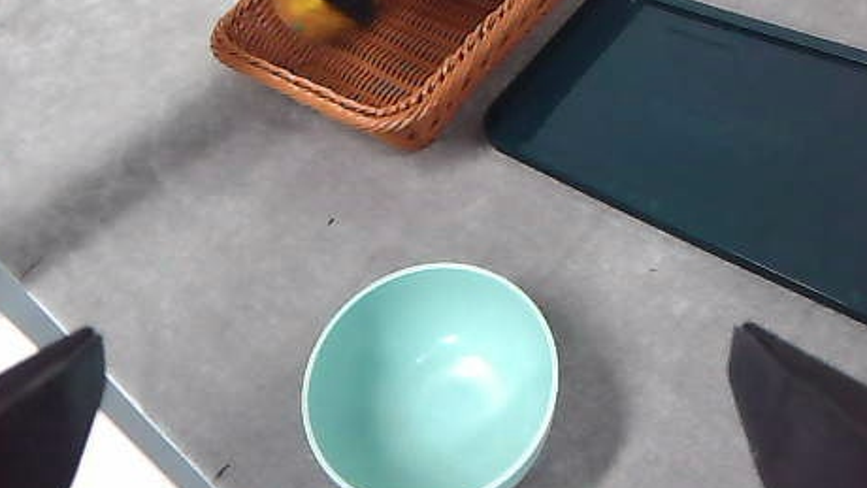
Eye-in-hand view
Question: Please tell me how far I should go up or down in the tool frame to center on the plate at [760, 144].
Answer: 0.100 m down.

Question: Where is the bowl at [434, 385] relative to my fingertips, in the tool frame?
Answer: 0.009 m right, 0.199 m down, 0.258 m forward.

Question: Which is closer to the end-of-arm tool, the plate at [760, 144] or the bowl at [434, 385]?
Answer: The bowl.

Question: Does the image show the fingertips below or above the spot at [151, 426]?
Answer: Above.

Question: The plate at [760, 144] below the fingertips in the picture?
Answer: No.

